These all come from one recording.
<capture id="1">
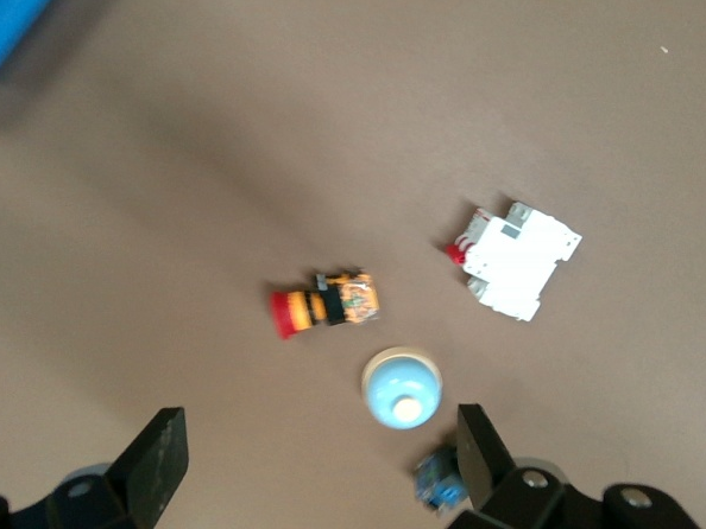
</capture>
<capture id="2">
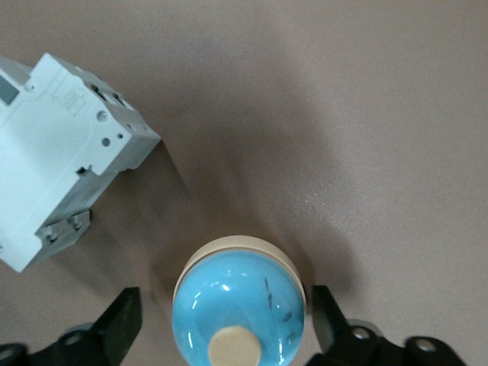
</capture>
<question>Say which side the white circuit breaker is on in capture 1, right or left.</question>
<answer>right</answer>
